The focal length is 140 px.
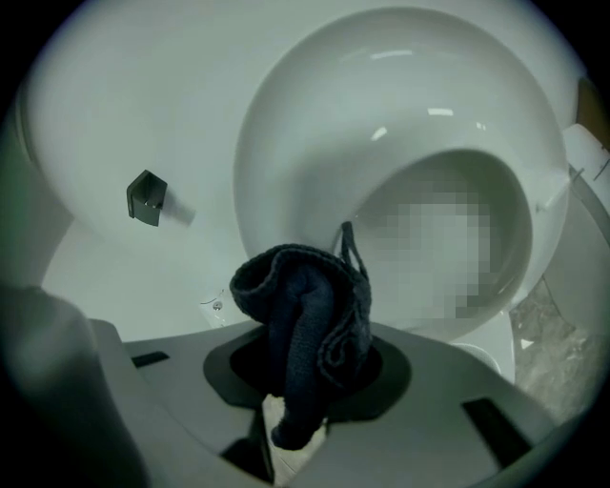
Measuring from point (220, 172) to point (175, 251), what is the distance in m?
0.662

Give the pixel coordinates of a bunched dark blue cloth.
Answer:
(311, 325)

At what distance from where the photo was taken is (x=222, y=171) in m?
0.351

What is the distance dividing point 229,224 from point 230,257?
27.2 centimetres

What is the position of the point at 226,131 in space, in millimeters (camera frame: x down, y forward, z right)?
(-277, 266, -196)

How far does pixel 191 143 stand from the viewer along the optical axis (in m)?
0.272

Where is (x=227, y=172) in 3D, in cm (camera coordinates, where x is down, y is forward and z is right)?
(-21.1, 35.5, -23.0)

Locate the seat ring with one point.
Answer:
(518,220)

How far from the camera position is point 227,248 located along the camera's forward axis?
0.653m

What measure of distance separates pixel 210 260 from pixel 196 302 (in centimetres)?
40.1

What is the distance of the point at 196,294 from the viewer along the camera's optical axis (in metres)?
0.812

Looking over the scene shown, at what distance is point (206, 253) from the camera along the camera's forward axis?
2.250 feet

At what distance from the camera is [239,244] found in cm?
63.2

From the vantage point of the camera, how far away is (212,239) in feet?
1.968

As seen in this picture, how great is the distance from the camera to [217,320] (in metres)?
0.633
